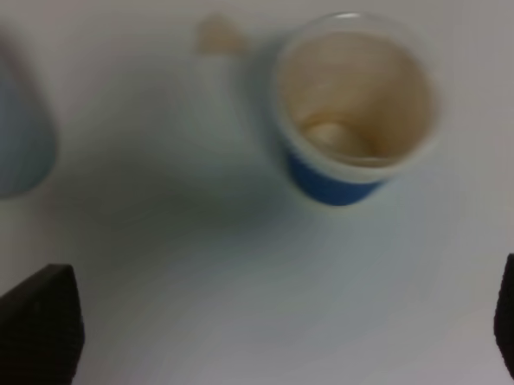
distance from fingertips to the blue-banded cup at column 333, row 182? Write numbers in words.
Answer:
fourteen centimetres
